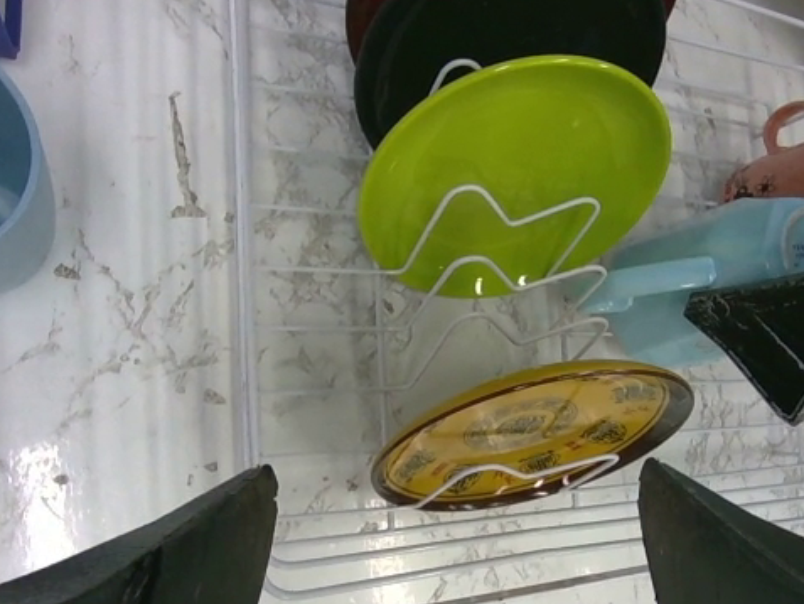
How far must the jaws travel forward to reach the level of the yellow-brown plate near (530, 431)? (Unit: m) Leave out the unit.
0.110
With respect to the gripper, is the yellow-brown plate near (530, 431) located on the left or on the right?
right
